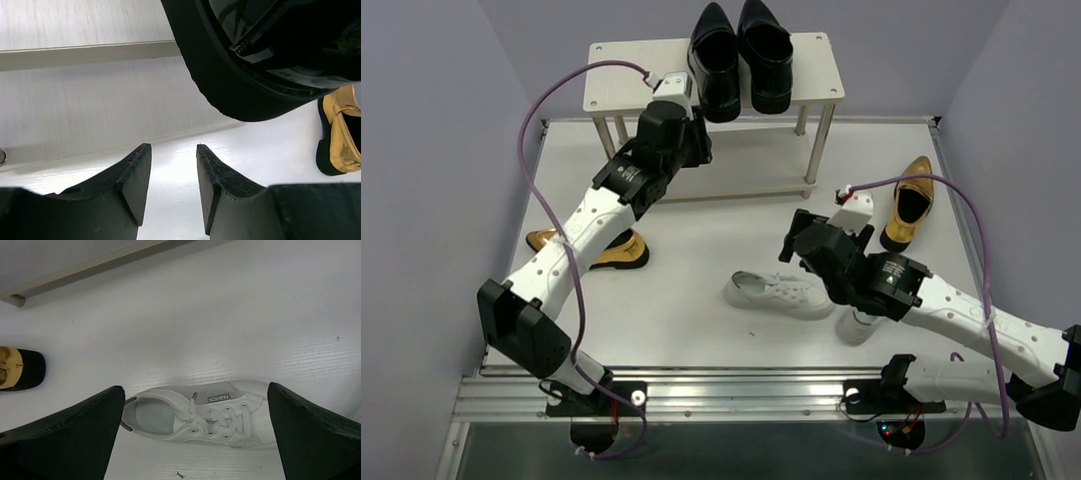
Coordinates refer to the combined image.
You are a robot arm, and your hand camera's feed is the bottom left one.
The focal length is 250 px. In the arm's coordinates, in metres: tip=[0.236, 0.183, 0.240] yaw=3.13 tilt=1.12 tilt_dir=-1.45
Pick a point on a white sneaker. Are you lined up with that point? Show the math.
White sneaker: at (203, 417)
Going straight down, the gripper lands at: (236, 403)
Error right in the picture ~ -0.036 m
Error up in the picture ~ -0.016 m
Picture right, in the arm's axes = (cos(yaw), sin(yaw)) = (cos(3.13), sin(3.13)) = (-1.000, 0.012)
Picture up, in the arm's axes = (-sin(yaw), cos(yaw)) = (-0.012, -1.000)
Move = error right * picture right + error up * picture up = -0.036 * (-1.000, 0.012) + (-0.016) * (-0.012, -1.000) = (0.036, 0.016) m
Target = tip + move = (0.236, 0.183) + (0.036, 0.016) = (0.272, 0.199) m
Length of the move = sqrt(0.036**2 + 0.016**2) = 0.039 m
Lined up (within 0.02 m)? 0.039 >= 0.02, so no
